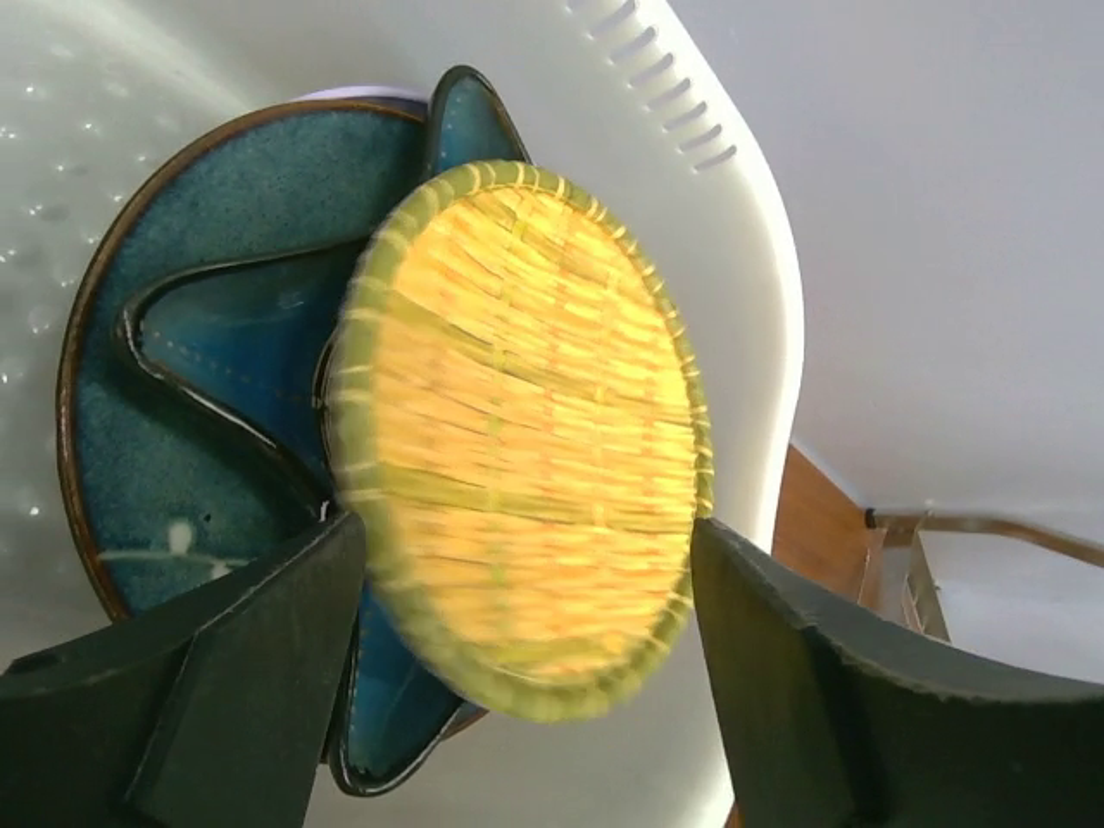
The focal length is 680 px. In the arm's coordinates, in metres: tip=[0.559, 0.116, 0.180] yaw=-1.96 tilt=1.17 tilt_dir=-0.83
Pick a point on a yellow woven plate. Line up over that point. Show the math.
Yellow woven plate: at (520, 426)
Going straight down, the gripper lands at: (412, 528)
Offset right in the image ≈ 0.044 m
Offset up in the image ≈ 0.032 m
Image right, in the arm's axes = (cos(yaw), sin(yaw)) = (cos(-1.96), sin(-1.96)) = (-0.379, -0.925)
Image up, in the arm's axes = (-sin(yaw), cos(yaw)) = (0.925, -0.379)
Move = offset right × image right + offset up × image up = 0.044 × (-0.379, -0.925) + 0.032 × (0.925, -0.379) = (0.013, -0.053) m
New position = tip + move = (0.559, 0.116) + (0.013, -0.053) = (0.572, 0.063) m
Length of the move = √(0.013² + (-0.053)²) = 0.055 m
Lined up already (within 0.02 m)? 0.055 ≥ 0.02, so no
